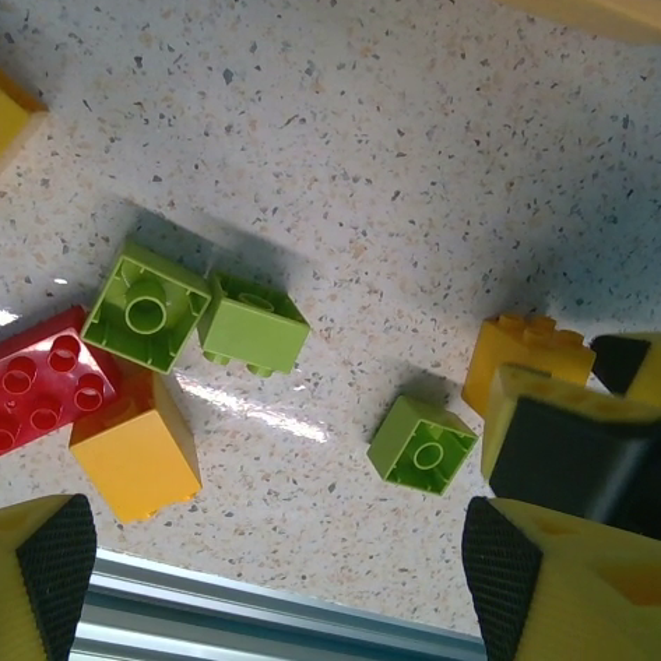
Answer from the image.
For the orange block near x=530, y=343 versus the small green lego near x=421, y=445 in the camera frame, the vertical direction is up.
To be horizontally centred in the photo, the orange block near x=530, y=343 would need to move left.
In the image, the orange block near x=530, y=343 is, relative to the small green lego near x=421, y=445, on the right.
